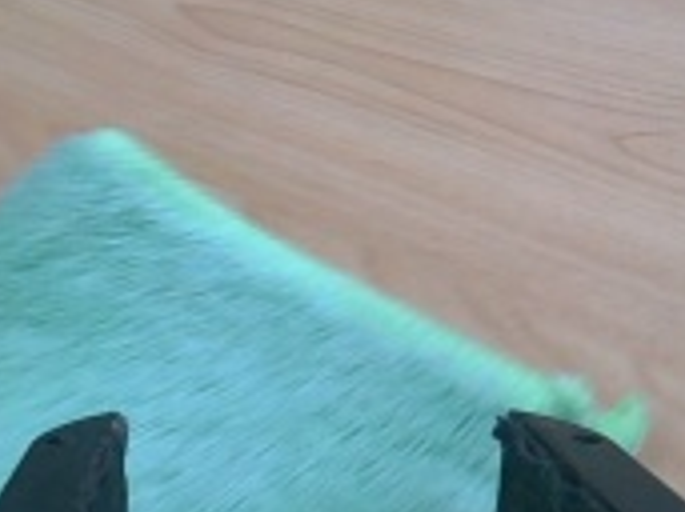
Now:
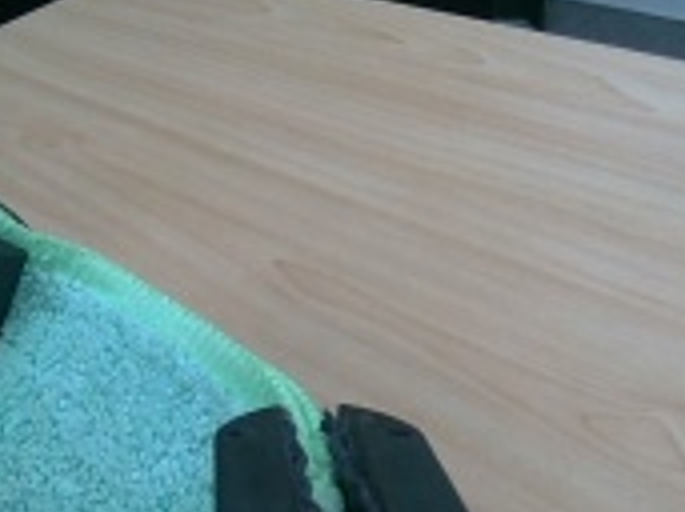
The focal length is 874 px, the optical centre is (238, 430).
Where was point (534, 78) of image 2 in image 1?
out of view
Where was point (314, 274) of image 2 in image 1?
[231, 13]
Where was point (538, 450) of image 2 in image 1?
[557, 187]
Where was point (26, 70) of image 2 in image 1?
out of view
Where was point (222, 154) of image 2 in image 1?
out of view
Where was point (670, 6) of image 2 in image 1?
out of view
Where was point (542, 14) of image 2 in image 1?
out of view
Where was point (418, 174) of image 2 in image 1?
out of view
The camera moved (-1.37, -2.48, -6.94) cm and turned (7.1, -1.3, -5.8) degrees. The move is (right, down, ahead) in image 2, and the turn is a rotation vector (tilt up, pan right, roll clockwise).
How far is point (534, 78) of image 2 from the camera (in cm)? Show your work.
Same point in image 1: out of view, so can't triangulate
Estimated depth ≈ 38.9 cm
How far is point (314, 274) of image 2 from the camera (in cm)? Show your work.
Same point in image 1: (231, 13)
Lens distortion: small
Corrected for the turn = (231, 13) rotated by (-7.1, 1.3, 5.8) degrees = (286, 141)
Shift in y = 141 − 274 = -133 px
Pixels from centre = 141 − 430 = -289 px
Depth = (focal length × move down − pixels from centre × move ahead) / shift = (874 × (-2.48) − (-289) × (-6.94)) / (-133) = (-2167.52 − 2005.66) / (-133) = -4173.18 / (-133) = 31.4 cm
